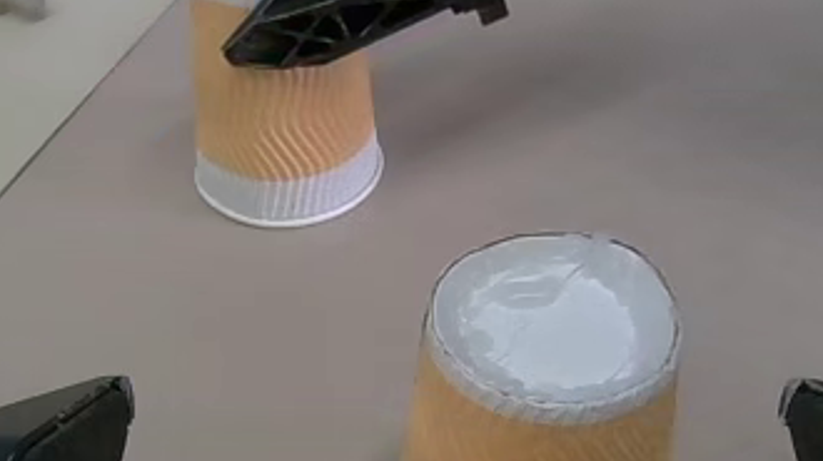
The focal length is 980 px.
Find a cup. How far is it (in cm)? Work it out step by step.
Position in the image: (288, 145)
Opposite edges: (196, 76), (368, 70)
Apparent size = √((368 − 196)² + (76 − 70)²) = 172 px
Real size ≈ 5.9 cm
Depth = focal length × real size ÷ apparent size = 980 × 5.9 ÷ 172 = 33.6 cm
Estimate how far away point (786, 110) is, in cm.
39.5
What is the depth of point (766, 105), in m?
0.398
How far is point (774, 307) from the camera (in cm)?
32.0
